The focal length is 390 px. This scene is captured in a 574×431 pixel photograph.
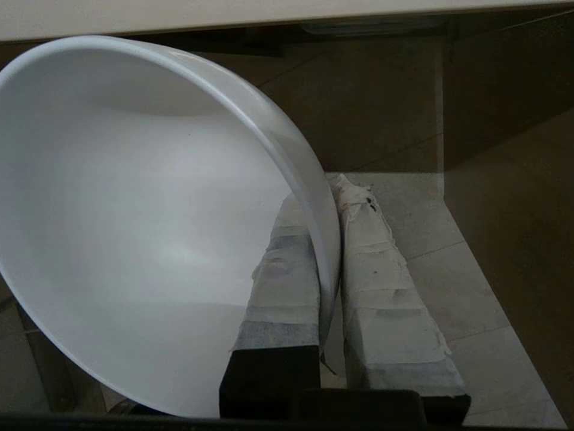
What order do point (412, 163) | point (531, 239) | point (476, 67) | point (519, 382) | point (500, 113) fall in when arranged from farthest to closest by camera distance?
point (519, 382)
point (412, 163)
point (476, 67)
point (500, 113)
point (531, 239)

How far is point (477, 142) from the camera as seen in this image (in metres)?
0.693

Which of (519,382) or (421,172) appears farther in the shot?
(519,382)

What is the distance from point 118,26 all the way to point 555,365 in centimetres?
52.5

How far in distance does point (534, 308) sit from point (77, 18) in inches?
21.51

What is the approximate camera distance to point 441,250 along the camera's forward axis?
118.8 cm

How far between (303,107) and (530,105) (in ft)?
2.381

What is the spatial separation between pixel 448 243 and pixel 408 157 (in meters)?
0.301

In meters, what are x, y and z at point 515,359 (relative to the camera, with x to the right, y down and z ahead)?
(0.773, 0.487, 1.278)

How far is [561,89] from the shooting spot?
0.367m

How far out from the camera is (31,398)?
4.350 feet

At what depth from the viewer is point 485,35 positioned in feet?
1.975

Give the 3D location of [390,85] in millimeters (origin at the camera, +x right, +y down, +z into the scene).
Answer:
(282, -352, 1045)

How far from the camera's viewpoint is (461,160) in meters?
0.823

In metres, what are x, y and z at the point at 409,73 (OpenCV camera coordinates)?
(0.328, -0.380, 1.024)

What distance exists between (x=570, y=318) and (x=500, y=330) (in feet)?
3.271

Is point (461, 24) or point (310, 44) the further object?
point (310, 44)

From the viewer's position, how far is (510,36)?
491mm

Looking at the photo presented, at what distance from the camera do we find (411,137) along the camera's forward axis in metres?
1.083

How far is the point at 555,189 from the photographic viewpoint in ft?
1.301

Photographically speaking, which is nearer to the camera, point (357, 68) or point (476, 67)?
point (476, 67)

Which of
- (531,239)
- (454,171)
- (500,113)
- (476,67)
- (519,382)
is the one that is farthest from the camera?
(519,382)

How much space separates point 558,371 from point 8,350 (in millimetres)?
1460
